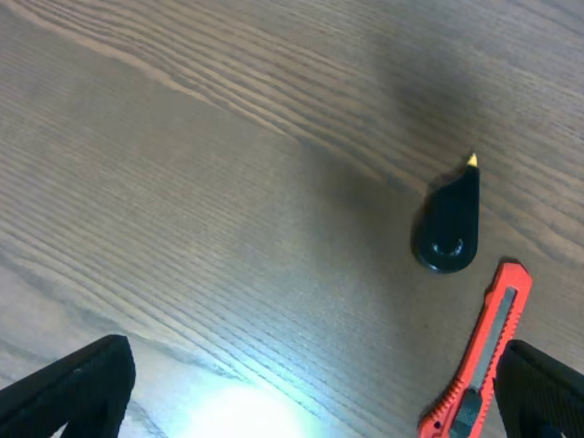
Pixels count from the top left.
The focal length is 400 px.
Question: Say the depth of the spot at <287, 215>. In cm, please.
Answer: The range from the camera to the spot at <287, 215> is 31.5 cm.

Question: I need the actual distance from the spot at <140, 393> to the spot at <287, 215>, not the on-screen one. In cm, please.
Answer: The distance from the spot at <140, 393> to the spot at <287, 215> is 17.3 cm.

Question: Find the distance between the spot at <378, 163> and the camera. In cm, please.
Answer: The image puts the spot at <378, 163> at a depth of 31.8 cm.

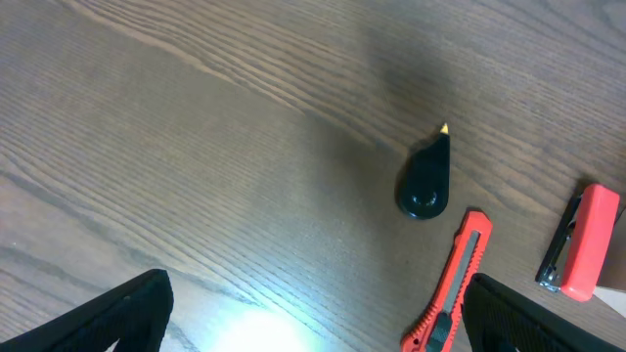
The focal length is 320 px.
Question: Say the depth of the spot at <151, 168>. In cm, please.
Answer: The range from the camera to the spot at <151, 168> is 32.1 cm.

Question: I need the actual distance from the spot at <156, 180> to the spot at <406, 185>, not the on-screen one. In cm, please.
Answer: The distance from the spot at <156, 180> to the spot at <406, 185> is 24.5 cm.

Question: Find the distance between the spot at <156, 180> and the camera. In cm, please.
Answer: The image puts the spot at <156, 180> at a depth of 31.8 cm.

